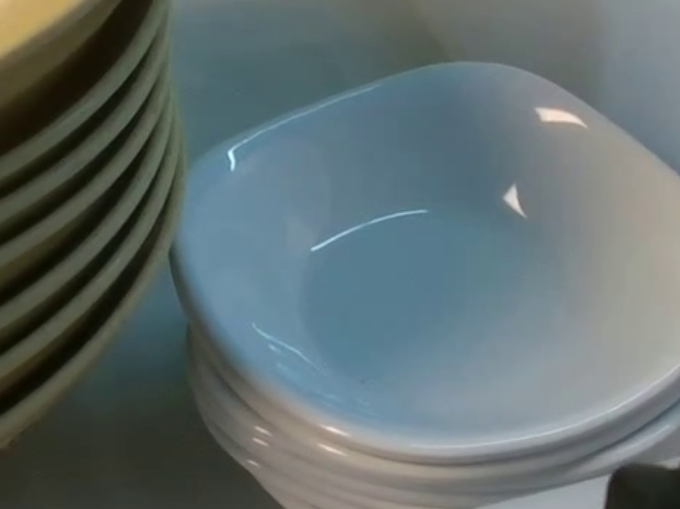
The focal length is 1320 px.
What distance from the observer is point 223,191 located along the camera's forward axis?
349 mm

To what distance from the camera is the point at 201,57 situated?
19.54 inches

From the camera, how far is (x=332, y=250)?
0.357 metres

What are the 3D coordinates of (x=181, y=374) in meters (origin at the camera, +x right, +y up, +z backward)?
(-0.046, -0.035, -0.386)

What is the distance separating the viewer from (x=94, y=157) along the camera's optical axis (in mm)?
275

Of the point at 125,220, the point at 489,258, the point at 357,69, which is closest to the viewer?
the point at 125,220

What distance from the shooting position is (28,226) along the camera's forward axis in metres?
0.254

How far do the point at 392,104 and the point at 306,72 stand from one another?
0.123 metres

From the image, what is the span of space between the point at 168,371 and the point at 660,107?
159mm

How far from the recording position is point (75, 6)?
233 mm

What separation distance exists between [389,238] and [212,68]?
15.7 centimetres

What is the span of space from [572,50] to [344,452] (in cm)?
17.7

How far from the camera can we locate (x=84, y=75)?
0.263 meters

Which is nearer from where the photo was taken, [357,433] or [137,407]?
[357,433]

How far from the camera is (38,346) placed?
26.4 cm

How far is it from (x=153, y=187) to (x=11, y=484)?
0.105 meters

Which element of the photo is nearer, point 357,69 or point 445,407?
point 445,407

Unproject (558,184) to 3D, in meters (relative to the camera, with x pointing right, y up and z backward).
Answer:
(0.059, 0.019, -0.367)

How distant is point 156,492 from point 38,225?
12.6 centimetres

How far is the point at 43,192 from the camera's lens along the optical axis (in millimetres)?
249

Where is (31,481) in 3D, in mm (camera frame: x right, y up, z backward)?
(-84, -62, -358)

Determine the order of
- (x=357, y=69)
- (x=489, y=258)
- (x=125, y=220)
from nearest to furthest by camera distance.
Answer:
(x=125, y=220)
(x=489, y=258)
(x=357, y=69)

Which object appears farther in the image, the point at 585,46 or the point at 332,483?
the point at 585,46
